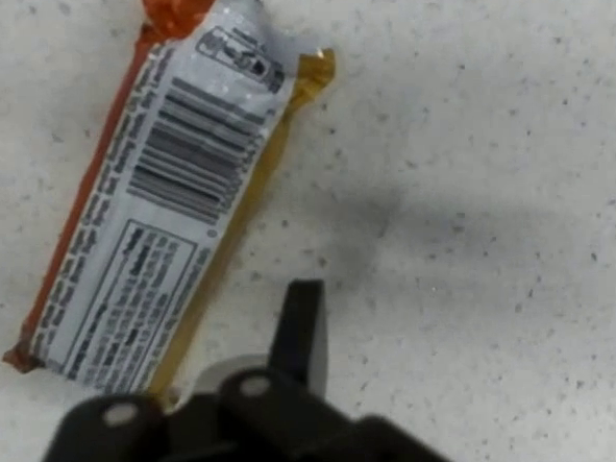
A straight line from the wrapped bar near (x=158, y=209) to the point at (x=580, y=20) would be 12 centimeters long.
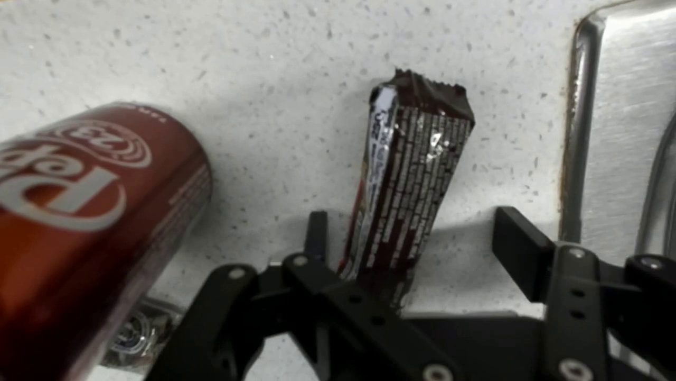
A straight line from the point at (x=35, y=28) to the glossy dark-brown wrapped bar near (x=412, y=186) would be 14 centimeters long.
